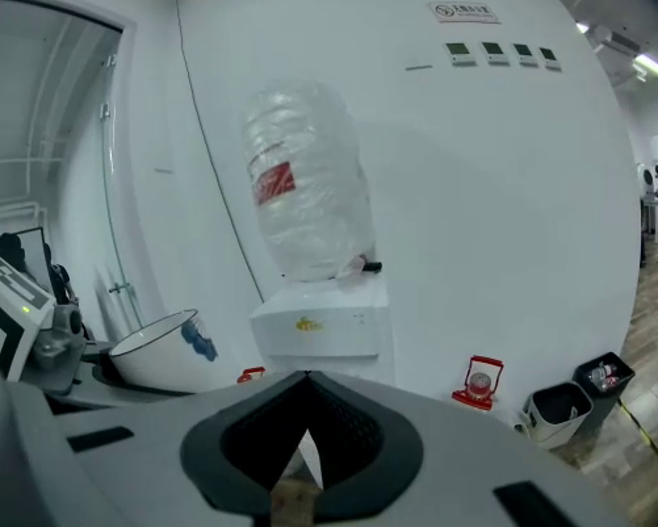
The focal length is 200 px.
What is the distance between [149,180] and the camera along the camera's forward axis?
0.550 metres

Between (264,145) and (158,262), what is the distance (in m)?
0.588

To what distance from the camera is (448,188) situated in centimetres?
49.3

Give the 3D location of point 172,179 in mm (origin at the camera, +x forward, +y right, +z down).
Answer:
(649, -643, -356)

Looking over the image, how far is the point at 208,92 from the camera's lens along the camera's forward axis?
55.1cm

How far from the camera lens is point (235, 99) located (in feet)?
1.782

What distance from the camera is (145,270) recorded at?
0.526m

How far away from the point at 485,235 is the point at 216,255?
0.907 m

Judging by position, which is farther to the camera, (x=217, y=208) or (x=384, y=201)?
(x=217, y=208)

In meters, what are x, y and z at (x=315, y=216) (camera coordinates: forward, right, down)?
(0.358, -0.024, -0.087)

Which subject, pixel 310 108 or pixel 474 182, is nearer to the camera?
pixel 310 108

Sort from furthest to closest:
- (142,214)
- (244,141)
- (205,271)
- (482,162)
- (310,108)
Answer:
(205,271), (142,214), (482,162), (244,141), (310,108)

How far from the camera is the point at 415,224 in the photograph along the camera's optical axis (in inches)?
21.04

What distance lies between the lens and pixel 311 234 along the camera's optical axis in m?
0.370

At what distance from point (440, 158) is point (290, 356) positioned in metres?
0.635

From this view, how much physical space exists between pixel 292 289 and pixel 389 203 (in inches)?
14.00

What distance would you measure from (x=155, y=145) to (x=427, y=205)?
3.363ft

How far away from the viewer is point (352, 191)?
0.384m

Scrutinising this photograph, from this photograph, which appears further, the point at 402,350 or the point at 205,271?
the point at 205,271

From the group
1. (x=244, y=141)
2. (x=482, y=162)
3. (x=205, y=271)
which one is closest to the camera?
(x=244, y=141)

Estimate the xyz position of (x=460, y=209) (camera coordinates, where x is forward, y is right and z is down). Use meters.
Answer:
(0.496, 0.367, -0.150)

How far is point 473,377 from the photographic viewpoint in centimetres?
45.2

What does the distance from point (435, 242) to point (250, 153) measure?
0.525m
